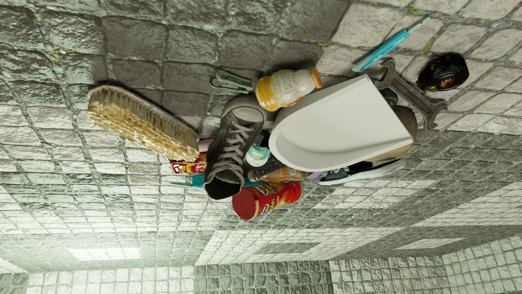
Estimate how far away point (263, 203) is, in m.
0.985
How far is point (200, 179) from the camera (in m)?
1.040
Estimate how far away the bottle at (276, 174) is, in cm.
96.7
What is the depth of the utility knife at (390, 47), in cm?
59.6
